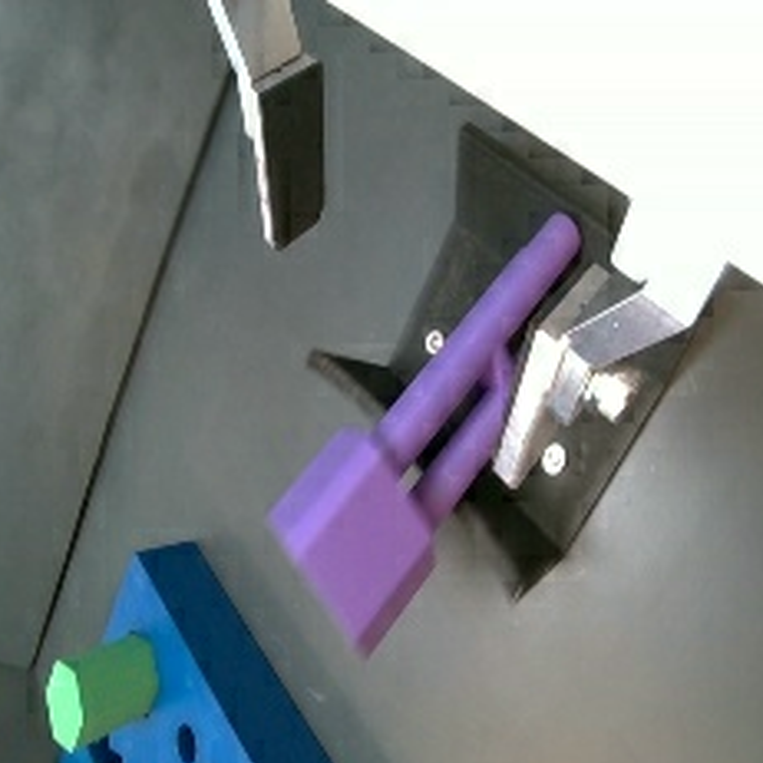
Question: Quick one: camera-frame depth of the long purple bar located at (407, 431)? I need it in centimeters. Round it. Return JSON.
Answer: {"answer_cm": 19}

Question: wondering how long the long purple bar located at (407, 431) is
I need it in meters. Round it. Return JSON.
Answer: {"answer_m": 0.11}

